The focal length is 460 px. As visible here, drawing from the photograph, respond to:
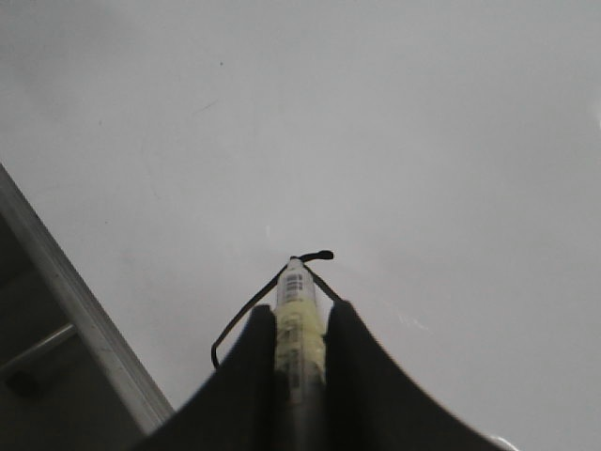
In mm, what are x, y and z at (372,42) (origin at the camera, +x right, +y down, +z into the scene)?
(35, -89, 237)

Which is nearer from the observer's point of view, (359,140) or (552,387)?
(552,387)

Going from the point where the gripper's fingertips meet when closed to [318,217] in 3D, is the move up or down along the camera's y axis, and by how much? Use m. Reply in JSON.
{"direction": "up", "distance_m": 0.031}

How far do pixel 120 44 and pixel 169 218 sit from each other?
0.390 feet

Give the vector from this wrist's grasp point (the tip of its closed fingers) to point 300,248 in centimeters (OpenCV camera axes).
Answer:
(-0.3, -1.7, 9.6)

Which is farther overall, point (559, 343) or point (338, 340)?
point (559, 343)

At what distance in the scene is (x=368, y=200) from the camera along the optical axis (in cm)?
21.0

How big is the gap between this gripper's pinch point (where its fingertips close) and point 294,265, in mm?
82

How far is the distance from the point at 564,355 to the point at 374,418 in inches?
5.88

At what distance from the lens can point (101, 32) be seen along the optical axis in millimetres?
283

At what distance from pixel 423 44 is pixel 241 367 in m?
0.20

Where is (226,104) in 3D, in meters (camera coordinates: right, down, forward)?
(-0.041, -0.059, 0.245)

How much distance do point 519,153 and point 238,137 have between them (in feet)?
0.44

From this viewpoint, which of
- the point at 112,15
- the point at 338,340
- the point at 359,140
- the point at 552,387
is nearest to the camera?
the point at 338,340

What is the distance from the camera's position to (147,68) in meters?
0.27

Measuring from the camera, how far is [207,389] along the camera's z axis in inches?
3.06

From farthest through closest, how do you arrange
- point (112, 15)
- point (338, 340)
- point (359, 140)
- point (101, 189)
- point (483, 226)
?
point (112, 15), point (101, 189), point (359, 140), point (483, 226), point (338, 340)

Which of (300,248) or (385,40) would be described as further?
(385,40)

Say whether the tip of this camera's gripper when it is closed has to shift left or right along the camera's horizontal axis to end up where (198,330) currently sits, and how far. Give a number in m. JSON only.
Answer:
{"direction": "left", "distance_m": 0.050}

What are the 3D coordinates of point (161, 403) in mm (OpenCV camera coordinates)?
(-68, 88, 218)

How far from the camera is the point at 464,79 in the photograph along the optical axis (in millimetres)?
224

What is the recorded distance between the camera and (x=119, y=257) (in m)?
0.24

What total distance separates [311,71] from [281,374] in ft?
0.58

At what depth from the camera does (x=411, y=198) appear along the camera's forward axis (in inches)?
8.15

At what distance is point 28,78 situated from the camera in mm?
297

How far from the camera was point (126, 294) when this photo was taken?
0.24 metres
